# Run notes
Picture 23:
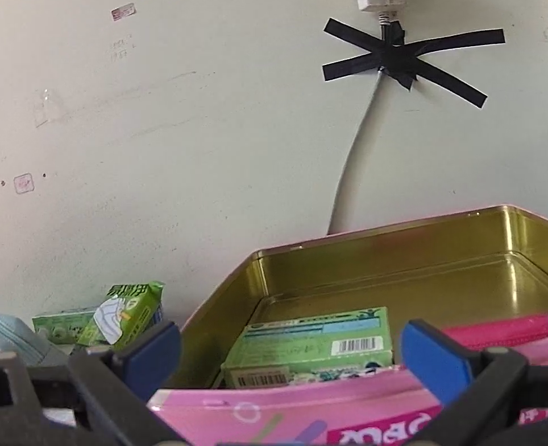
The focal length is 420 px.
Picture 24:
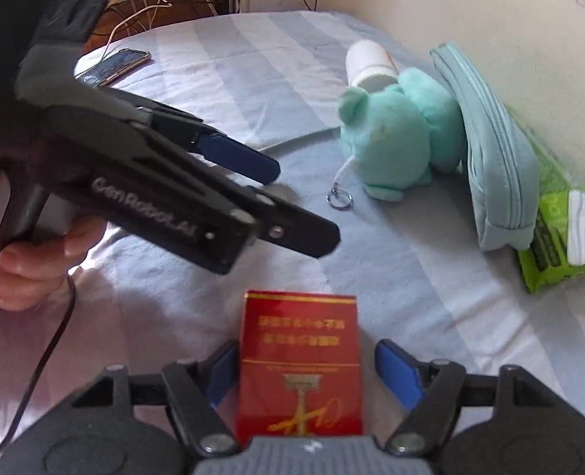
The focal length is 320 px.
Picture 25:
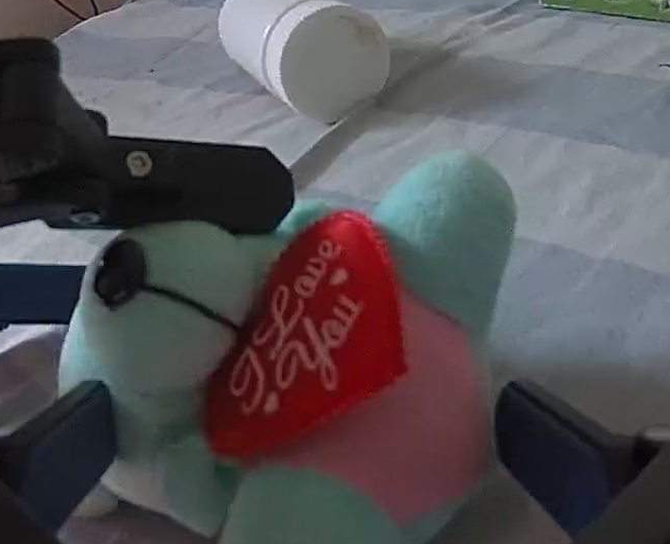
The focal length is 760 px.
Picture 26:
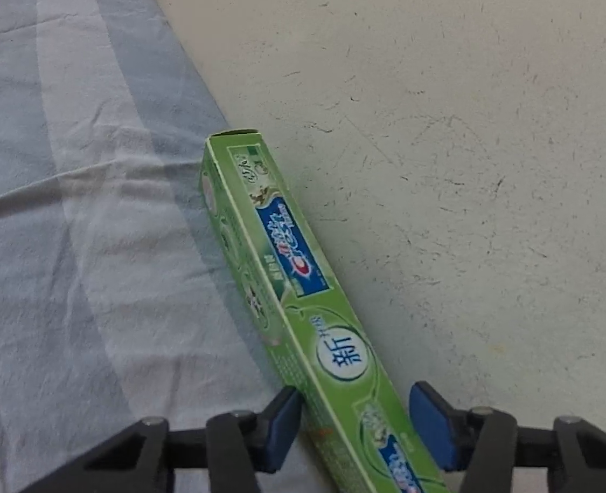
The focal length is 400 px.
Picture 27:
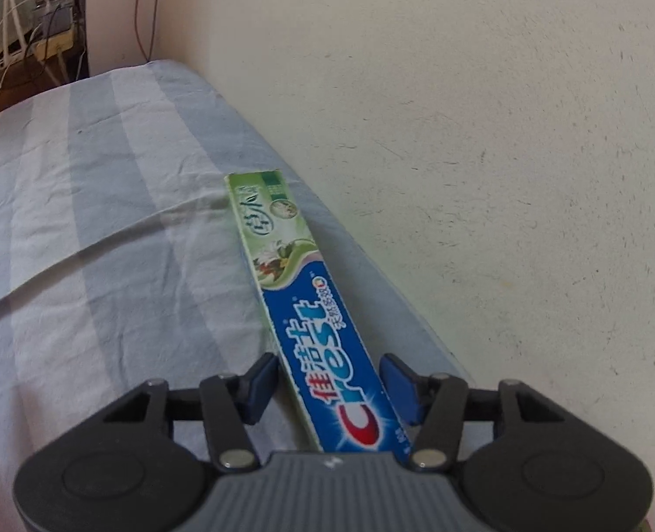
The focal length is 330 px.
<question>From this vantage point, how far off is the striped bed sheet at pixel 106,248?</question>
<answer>16.0cm</answer>
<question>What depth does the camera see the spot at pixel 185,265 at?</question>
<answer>16.9cm</answer>
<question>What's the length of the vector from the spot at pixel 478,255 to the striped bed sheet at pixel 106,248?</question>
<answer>21.8cm</answer>
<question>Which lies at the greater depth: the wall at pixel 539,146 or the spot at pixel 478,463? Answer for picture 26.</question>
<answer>The wall at pixel 539,146</answer>
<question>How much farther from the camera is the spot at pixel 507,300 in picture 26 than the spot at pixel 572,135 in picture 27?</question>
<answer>4.9cm</answer>
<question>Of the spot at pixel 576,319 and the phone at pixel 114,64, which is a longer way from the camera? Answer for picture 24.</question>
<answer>The phone at pixel 114,64</answer>
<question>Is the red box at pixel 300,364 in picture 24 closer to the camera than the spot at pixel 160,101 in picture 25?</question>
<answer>Yes</answer>
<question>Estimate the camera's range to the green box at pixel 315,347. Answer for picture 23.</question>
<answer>29.8cm</answer>
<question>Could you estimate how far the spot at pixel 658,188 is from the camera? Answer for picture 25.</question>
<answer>21.6cm</answer>
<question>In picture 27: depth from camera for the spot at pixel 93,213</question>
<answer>17.2cm</answer>
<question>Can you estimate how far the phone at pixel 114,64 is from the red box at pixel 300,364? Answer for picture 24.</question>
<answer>38.9cm</answer>
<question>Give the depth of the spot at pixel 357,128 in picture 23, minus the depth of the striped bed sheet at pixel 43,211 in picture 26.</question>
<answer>32.1cm</answer>
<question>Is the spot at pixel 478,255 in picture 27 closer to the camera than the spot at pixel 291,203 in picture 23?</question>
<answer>Yes</answer>
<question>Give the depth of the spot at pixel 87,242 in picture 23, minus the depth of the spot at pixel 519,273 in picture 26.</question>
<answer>36.3cm</answer>
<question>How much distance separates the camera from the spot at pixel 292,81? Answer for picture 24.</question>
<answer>27.8cm</answer>
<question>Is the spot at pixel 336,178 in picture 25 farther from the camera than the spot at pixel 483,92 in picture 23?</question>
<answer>No</answer>
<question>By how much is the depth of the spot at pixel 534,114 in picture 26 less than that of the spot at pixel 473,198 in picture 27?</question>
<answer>3.4cm</answer>
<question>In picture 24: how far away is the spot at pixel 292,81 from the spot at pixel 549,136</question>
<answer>30.5cm</answer>
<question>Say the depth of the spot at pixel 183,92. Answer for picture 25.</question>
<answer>38.0cm</answer>
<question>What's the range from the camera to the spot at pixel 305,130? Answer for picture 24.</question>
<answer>23.3cm</answer>
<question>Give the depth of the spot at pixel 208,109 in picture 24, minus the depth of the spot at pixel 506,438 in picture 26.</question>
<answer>17.3cm</answer>
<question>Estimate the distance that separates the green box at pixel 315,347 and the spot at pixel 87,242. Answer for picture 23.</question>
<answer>35.2cm</answer>
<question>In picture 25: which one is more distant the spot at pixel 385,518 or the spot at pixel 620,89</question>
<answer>The spot at pixel 620,89</answer>
